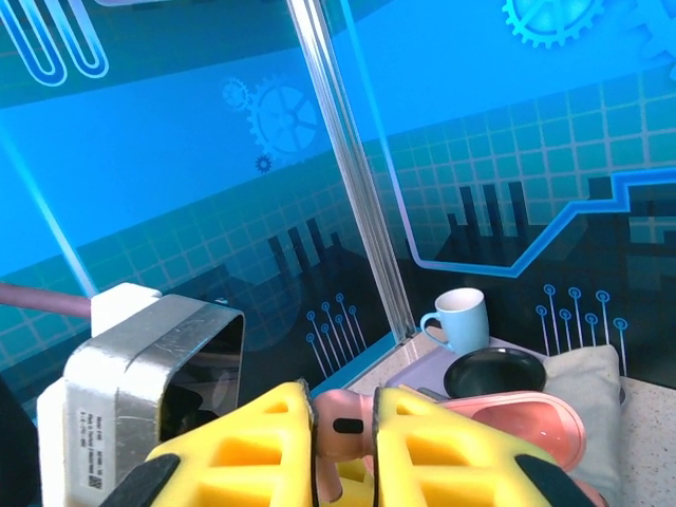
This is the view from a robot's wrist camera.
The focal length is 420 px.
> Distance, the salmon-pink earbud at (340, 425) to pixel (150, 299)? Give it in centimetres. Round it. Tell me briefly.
Roughly 8 cm in a straight line.
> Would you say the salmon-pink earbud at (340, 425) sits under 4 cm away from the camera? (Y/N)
N
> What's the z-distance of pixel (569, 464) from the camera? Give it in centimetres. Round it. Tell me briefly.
Approximately 10 cm.
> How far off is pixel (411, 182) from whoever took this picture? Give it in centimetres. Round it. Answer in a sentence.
That's 75 cm.
